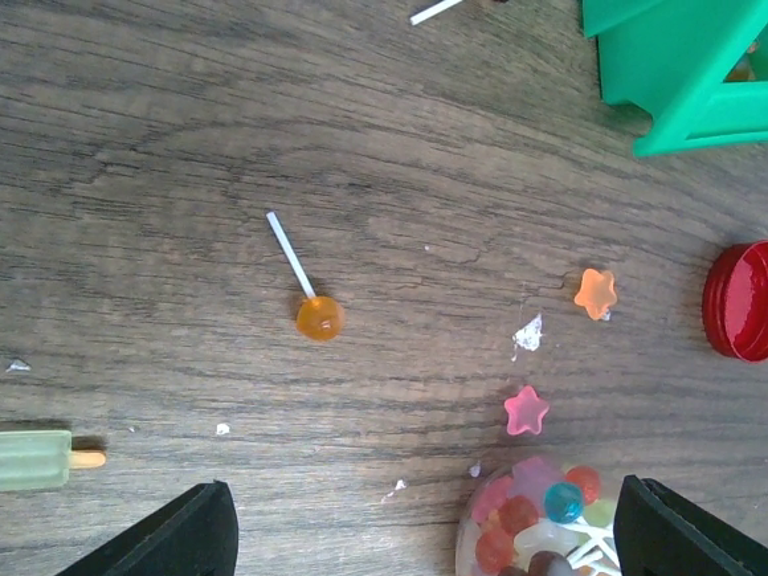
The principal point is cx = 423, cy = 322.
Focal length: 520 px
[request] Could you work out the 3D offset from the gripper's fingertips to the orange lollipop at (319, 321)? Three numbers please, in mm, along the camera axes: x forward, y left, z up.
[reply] (73, 34, 35)
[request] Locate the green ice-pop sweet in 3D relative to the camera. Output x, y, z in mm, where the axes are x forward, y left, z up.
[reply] (136, 103, -37)
